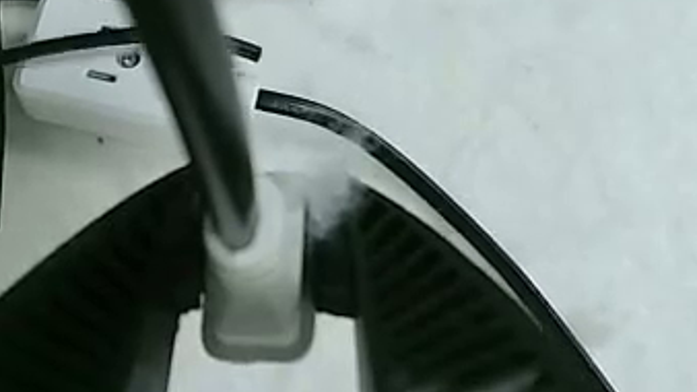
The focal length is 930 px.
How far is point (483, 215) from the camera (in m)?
0.23
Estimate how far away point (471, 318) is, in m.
0.10
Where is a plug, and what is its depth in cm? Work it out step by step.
Position in the image: (254, 296)
Endpoints: (205, 269), (304, 269)
Apparent size = 304 - 205 = 99 px
Physical size ~ 1.2 cm
Distance from the camera = focal length * physical size / apparent size = 930 * 1.2 / 99 = 11.3 cm
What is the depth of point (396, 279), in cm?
10.9
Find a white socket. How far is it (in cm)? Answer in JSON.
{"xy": [100, 85], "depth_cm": 21.3}
